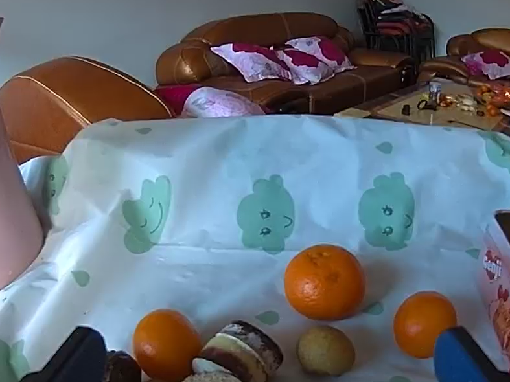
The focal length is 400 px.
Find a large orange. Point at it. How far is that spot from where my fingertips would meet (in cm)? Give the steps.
Where the fingertips would meet: at (267, 321), depth ~ 13.1 cm
Large orange: at (324, 281), depth ~ 21.0 cm
Forward = object depth - fingertip depth = 21.0 - 13.1 = 7.9 cm
Right of the fingertips ~ 3.1 cm
Down from the fingertips ~ 0.0 cm
Total distance = sqrt(forward**2 + right**2 + down**2) = sqrt(7.9**2 + 3.1**2 + 0.0**2) = 8.5 cm
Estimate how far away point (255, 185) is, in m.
0.315
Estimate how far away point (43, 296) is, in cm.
23.1
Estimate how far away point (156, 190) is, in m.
0.308
